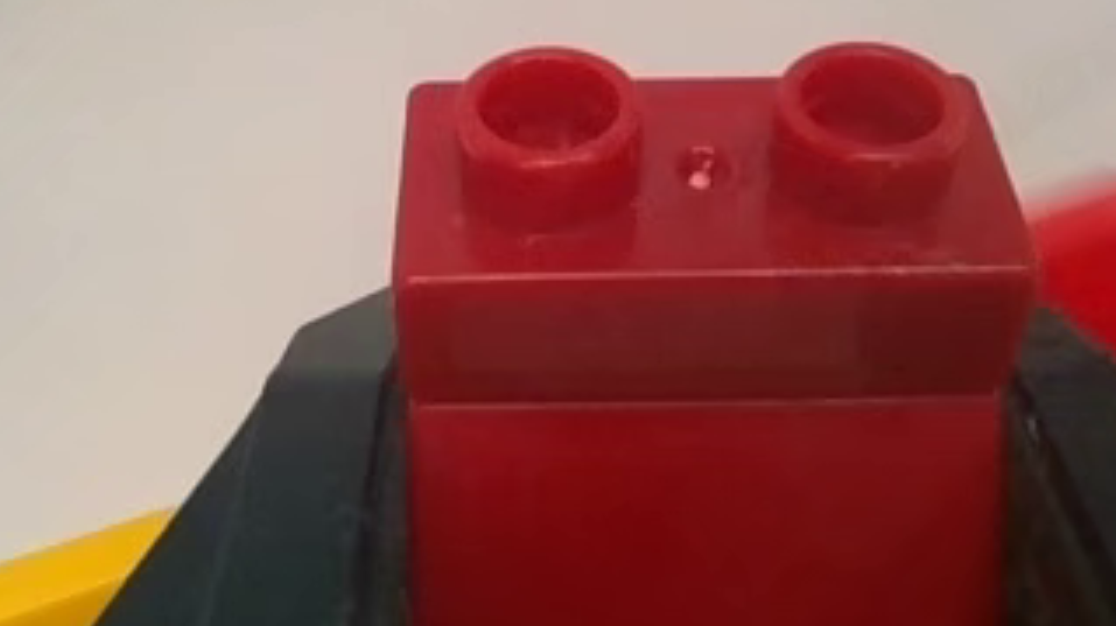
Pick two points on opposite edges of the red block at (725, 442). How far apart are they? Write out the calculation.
Real size ≈ 3.1 cm
Edges: (412, 439), (1000, 446)
Apparent size = sqrt((1000 - 412)^2 + (446 - 439)^2) = 588 px
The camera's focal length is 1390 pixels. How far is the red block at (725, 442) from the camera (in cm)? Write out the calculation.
Depth = focal length * real size / apparent size = 1390 * 3.1 / 588 = 7.3 cm
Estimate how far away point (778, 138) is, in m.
0.073
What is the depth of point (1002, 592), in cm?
7.3
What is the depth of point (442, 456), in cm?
7.4
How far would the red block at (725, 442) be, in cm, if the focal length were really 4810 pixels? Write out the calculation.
Depth = focal length * real size / apparent size = 4810 * 3.1 / 588 = 25.4 cm
